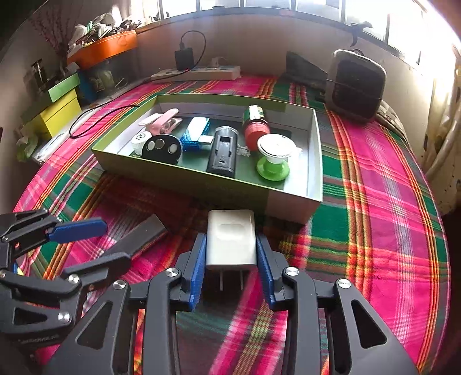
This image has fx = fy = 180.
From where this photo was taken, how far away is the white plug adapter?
Roughly 0.11 m

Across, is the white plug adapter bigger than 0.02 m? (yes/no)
Yes

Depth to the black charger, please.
Roughly 0.37 m

